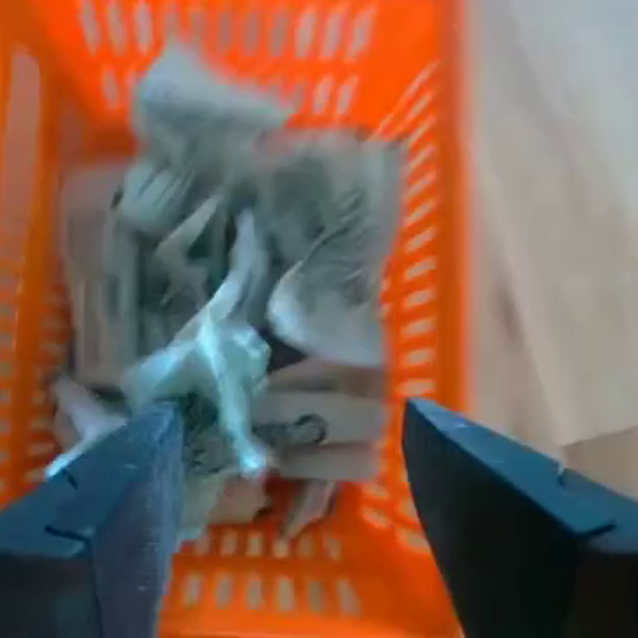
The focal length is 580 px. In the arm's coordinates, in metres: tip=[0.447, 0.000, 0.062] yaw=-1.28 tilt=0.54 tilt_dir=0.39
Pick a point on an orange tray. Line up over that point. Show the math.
Orange tray: at (204, 266)
Going straight down, the gripper lands at: (294, 420)
Gap right in the picture ≈ -0.023 m
Gap up in the picture ≈ 0.039 m
Picture right, in the arm's axes = (cos(yaw), sin(yaw)) = (cos(-1.28), sin(-1.28)) = (0.287, -0.958)
Picture up, in the arm's axes = (-sin(yaw), cos(yaw)) = (0.958, 0.287)
Move = gap right × picture right + gap up × picture up = -0.023 × (0.287, -0.958) + 0.039 × (0.958, 0.287) = (0.031, 0.033) m
Goal = tip + move = (0.447, 0.000) + (0.031, 0.033) = (0.478, 0.033) m
Distance to move = √(0.031² + 0.033²) = 0.045 m
Already lined up (within 0.02 m)? 0.045 ≥ 0.02, so no
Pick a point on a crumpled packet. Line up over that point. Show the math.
Crumpled packet: at (217, 376)
Going straight down, the gripper lands at: (294, 420)
Gap right in the picture ≈ -0.018 m
Gap up in the picture ≈ 0.010 m
Picture right, in the arm's axes = (cos(yaw), sin(yaw)) = (cos(-1.28), sin(-1.28)) = (0.287, -0.958)
Picture up, in the arm's axes = (-sin(yaw), cos(yaw)) = (0.958, 0.287)
Move = gap right × picture right + gap up × picture up = -0.018 × (0.287, -0.958) + 0.010 × (0.958, 0.287) = (0.004, 0.020) m
Goal = tip + move = (0.447, 0.000) + (0.004, 0.020) = (0.451, 0.020) m
Distance to move = √(0.004² + 0.020²) = 0.02040 m
Already lined up (within 0.02 m)? 0.02040 ≥ 0.02, so no
